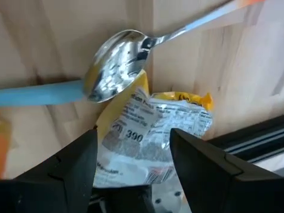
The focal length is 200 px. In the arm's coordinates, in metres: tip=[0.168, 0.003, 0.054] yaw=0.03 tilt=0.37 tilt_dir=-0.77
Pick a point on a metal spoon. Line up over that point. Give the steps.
Metal spoon: pixel (118, 63)
Where the gripper would land: (116, 95)
Error right in the image ≈ 0.002 m
Error up in the image ≈ 0.025 m
Image right, in the arm's axes = (cos(yaw), sin(yaw)) = (cos(0.03), sin(0.03)) = (1.000, 0.030)
Image up, in the arm's axes = (-sin(yaw), cos(yaw)) = (-0.030, 1.000)
Move = error right × image right + error up × image up = 0.002 × (1.000, 0.030) + 0.025 × (-0.030, 1.000) = (0.001, 0.025) m
Target = tip + move = (0.168, 0.003) + (0.001, 0.025) = (0.169, 0.028) m
Length of the move = √(0.001² + 0.025²) = 0.025 m
Lined up to begin with (within 0.02 m)? 0.025 ≥ 0.02, so no
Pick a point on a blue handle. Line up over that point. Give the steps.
Blue handle: pixel (19, 94)
Where the gripper would land: (116, 95)
Error right in the image ≈ -0.070 m
Error up in the image ≈ 0.004 m
Image right, in the arm's axes = (cos(yaw), sin(yaw)) = (cos(0.03), sin(0.03)) = (1.000, 0.030)
Image up, in the arm's axes = (-sin(yaw), cos(yaw)) = (-0.030, 1.000)
Move = error right × image right + error up × image up = -0.070 × (1.000, 0.030) + 0.004 × (-0.030, 1.000) = (-0.070, 0.002) m
Target = tip + move = (0.168, 0.003) + (-0.070, 0.002) = (0.098, 0.005) m
Length of the move = √((-0.070)² + 0.002²) = 0.070 m
Lined up to begin with (within 0.02 m)? 0.070 ≥ 0.02, so no
